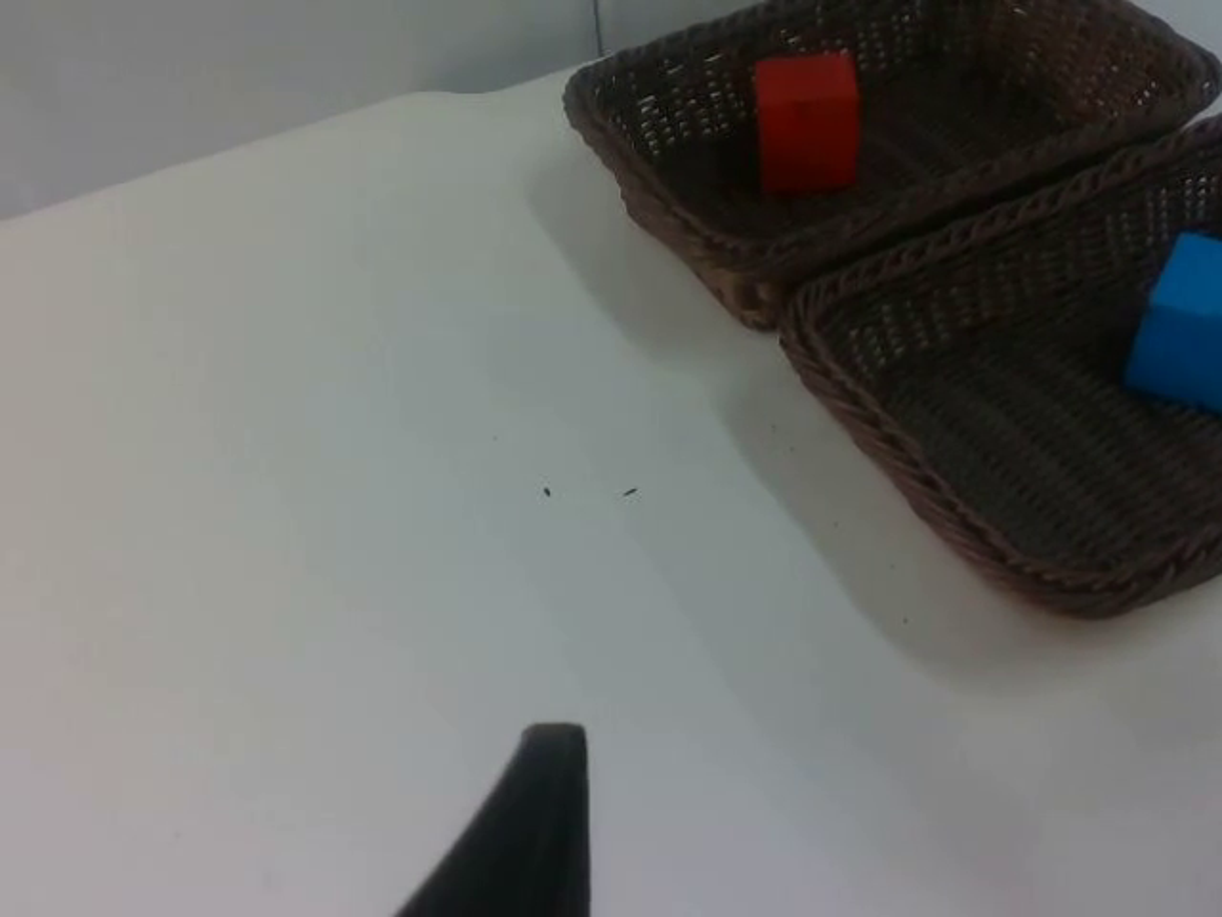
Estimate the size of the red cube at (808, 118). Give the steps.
Physical size ≈ 6.8 cm
Edge pixels: (805, 55), (813, 191)
Apparent size = √((813 - 805)² + (191 - 55)²) = 136 px
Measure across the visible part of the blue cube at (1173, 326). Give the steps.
Physical size ≈ 6.5 cm
Edge pixels: (1173, 247), (1173, 402)
Apparent size = 402 - 247 = 155 px
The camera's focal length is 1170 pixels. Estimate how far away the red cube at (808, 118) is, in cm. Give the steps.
Distance = focal length × physical size / apparent size = 1170 × 6.8 / 136 = 58.5 cm
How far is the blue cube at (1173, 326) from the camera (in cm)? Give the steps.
Distance = focal length × physical size / apparent size = 1170 × 6.5 / 155 = 49.1 cm
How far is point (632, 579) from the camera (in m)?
0.49
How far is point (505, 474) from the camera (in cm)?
53.0
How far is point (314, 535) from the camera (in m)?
0.52
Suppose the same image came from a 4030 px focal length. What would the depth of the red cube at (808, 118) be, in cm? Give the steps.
Distance = focal length × physical size / apparent size = 4030 × 6.8 / 136 = 201.5 cm
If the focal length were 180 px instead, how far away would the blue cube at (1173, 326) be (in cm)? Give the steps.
Distance = focal length × physical size / apparent size = 180 × 6.5 / 155 = 7.5 cm
